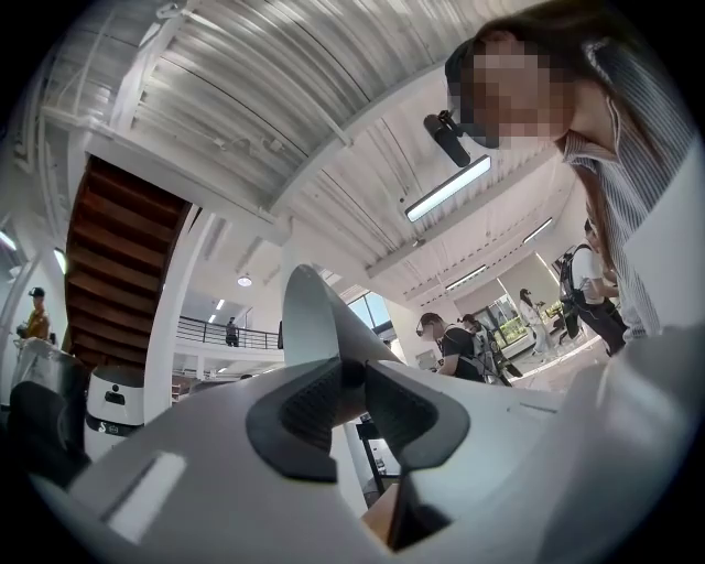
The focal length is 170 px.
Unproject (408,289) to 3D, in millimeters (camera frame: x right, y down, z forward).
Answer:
(1464, 233, 4170)

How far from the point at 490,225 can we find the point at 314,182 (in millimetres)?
3423

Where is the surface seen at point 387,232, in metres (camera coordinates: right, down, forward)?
(0.515, -0.683, 2.326)

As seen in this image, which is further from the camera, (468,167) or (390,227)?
(390,227)

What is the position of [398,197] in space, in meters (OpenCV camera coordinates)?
(0.566, -1.002, 1.859)

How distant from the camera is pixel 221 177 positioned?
107.9cm

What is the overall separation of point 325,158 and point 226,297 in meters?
6.67

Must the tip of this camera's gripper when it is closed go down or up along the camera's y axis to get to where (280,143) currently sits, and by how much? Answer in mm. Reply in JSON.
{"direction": "up", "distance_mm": 1195}

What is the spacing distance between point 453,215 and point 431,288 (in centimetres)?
220.3

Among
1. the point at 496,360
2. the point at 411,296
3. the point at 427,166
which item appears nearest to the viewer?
the point at 496,360

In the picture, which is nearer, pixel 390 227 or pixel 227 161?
pixel 227 161

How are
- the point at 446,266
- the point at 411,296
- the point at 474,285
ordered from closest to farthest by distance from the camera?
the point at 446,266 < the point at 411,296 < the point at 474,285

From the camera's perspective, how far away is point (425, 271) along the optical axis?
11.869 ft

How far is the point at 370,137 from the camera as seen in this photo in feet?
4.03

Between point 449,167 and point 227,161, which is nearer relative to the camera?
point 227,161

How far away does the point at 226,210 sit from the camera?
1.19 metres

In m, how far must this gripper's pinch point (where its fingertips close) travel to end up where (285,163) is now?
1.70

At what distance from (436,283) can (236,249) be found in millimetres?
6465

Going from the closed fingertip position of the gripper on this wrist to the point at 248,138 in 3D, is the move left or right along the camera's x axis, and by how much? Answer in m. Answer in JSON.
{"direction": "left", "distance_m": 0.837}

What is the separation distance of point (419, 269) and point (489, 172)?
87.31 inches

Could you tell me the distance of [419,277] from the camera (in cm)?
375.4

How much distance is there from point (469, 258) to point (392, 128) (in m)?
3.61

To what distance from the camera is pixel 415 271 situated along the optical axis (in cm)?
349.8

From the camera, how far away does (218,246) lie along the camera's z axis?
478.5cm

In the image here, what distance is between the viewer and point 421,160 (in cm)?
149.1

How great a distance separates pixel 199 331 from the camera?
14.429 feet

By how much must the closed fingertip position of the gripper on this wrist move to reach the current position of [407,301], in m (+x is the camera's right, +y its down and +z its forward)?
(1.491, 0.519, 4.238)
